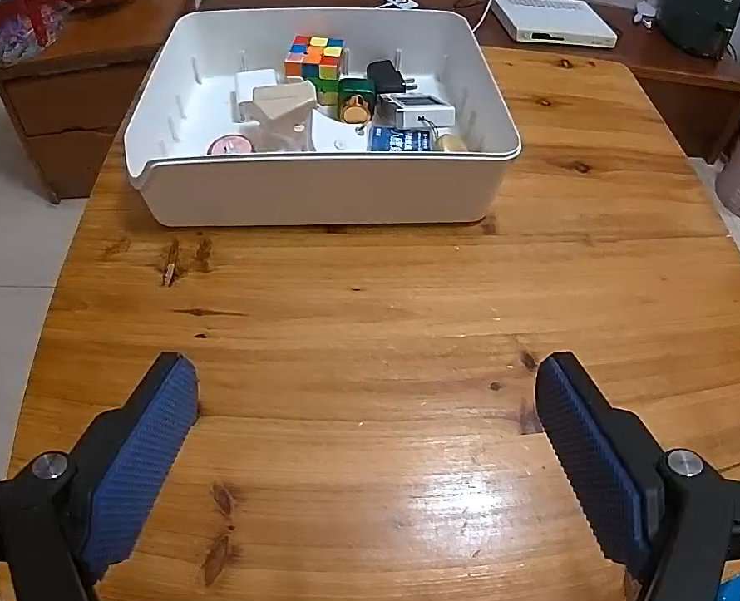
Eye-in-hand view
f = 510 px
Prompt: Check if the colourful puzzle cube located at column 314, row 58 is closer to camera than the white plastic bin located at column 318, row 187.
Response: No.

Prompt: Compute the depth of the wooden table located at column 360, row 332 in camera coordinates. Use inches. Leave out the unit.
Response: 14.5

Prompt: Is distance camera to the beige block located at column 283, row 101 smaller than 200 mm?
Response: No.

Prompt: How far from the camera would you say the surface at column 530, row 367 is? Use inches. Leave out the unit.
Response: 14.1

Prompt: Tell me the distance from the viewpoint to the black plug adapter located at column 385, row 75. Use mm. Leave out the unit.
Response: 500

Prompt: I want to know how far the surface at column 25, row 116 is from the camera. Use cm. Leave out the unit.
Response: 96.6

